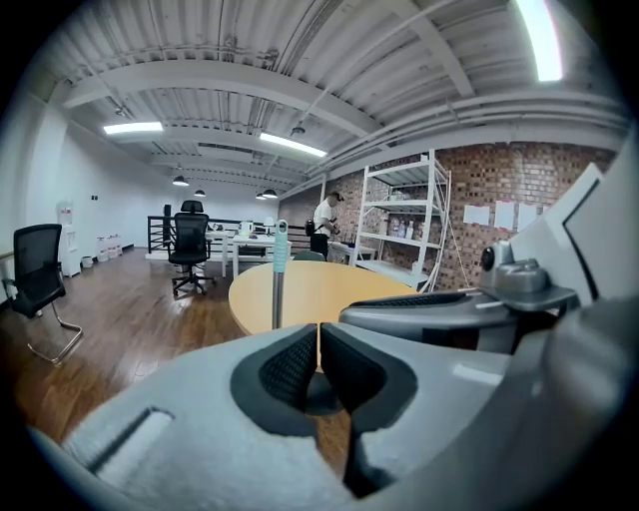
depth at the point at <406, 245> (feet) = 6.9
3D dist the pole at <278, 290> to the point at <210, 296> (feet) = 6.6
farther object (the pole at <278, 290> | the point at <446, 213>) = point at <446, 213>
